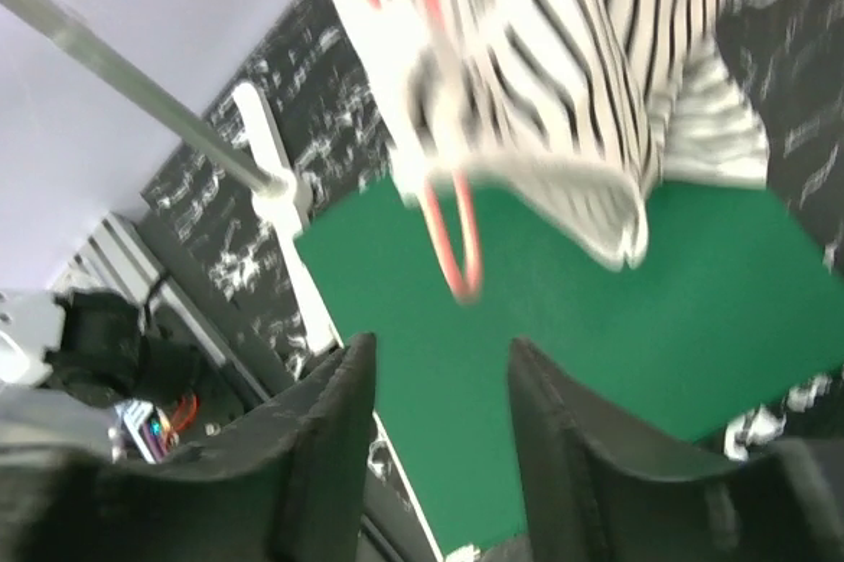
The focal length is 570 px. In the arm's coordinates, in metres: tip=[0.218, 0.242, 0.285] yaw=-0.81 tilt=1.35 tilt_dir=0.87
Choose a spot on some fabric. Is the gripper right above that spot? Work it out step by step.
Fabric: pixel (572, 84)
Going straight down, the gripper lands at: (623, 467)
Error right in the image ≈ 0.039 m, ignoring height (the point only appears left of the landing spot because of the viewpoint)
Error up in the image ≈ 0.102 m
Image right, in the arm's axes = (cos(yaw), sin(yaw)) = (cos(-0.81), sin(-0.81)) = (0.689, -0.724)
Image up, in the arm's axes = (-sin(yaw), cos(yaw)) = (0.724, 0.689)
Move = error right × image right + error up × image up = 0.039 × (0.689, -0.724) + 0.102 × (0.724, 0.689) = (0.101, 0.042) m
Target = tip + move = (0.218, 0.242) + (0.101, 0.042) = (0.319, 0.284) m
Length of the move = √(0.101² + 0.042²) = 0.109 m
Lined up (within 0.02 m)? 0.109 ≥ 0.02, so no
